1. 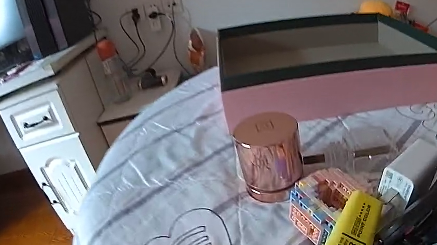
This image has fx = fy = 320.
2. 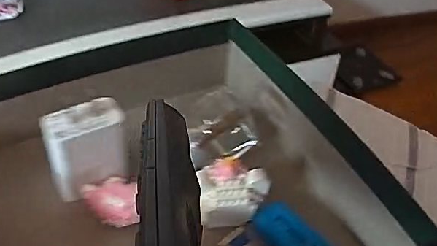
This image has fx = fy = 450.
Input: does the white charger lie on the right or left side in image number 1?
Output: Right.
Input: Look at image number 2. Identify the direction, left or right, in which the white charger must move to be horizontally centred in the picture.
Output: Right.
